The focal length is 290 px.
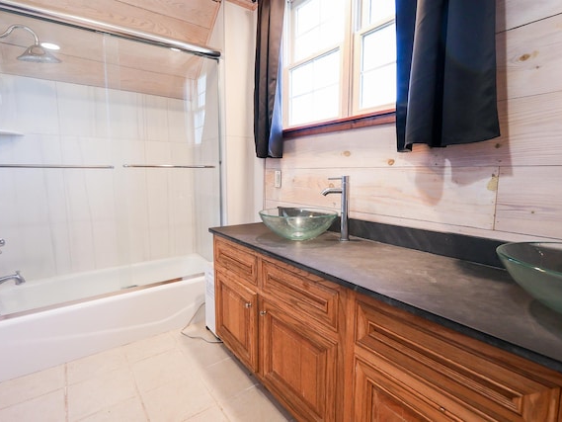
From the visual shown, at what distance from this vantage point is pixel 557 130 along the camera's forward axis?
2.81 feet

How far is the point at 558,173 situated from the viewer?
86cm

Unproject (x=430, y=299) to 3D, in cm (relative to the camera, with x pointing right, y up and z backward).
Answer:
(38, -23, -73)

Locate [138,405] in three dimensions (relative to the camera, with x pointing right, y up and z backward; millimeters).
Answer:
(-678, -929, -1399)

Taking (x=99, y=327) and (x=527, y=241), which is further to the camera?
(x=99, y=327)

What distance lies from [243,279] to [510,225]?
1111mm

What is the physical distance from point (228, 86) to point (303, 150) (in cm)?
81

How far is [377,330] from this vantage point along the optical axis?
822 mm

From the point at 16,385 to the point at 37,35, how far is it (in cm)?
207

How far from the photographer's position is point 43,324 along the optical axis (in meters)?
1.65

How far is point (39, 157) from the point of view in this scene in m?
2.22

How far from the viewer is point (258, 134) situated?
1944 mm

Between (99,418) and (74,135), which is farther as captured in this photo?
(74,135)

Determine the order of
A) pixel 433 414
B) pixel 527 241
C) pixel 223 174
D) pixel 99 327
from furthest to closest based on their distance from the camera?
1. pixel 223 174
2. pixel 99 327
3. pixel 527 241
4. pixel 433 414

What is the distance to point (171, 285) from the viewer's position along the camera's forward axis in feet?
6.72

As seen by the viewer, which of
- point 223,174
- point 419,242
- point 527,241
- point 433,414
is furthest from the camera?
point 223,174

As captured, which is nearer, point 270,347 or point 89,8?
point 270,347

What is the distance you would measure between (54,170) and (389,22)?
2504mm

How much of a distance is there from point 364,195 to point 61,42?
2215 mm

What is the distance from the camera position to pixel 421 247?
120cm

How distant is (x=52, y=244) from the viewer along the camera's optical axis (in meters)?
2.30

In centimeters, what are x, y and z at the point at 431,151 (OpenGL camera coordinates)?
(61, 24, -117)

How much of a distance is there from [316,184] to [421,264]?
82 cm
